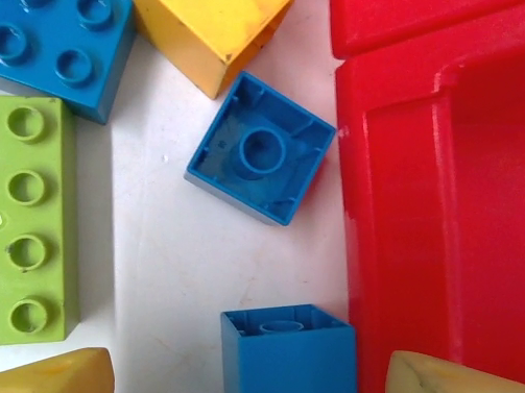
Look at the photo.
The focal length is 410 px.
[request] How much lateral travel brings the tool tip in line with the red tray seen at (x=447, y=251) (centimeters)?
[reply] right by 4.8 cm
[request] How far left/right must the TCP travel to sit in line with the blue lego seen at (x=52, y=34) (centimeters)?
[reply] left by 5.2 cm
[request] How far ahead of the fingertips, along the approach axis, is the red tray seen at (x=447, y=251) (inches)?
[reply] 0.7 in
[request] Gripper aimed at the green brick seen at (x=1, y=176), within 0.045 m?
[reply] no
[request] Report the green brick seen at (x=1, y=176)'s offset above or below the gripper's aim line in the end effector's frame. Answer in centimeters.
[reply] up by 3.6 cm
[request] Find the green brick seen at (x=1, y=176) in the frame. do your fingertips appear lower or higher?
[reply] lower
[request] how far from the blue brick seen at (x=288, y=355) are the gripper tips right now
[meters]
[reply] 0.017 m
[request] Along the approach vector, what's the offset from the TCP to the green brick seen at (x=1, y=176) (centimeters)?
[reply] 2.8 cm
